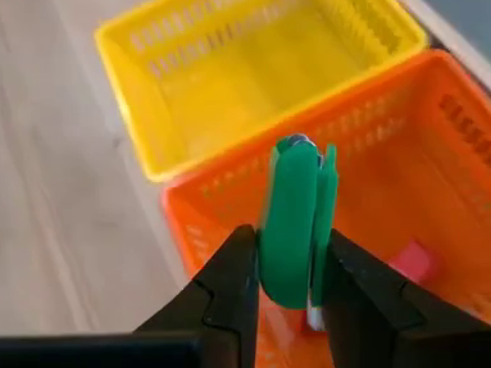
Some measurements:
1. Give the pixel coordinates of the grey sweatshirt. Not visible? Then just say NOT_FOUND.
NOT_FOUND
2. need width of the green stapler remover
(Unit: millimetres) Roughly is fine. Number only. Not visible? Then just say NOT_FOUND.
15
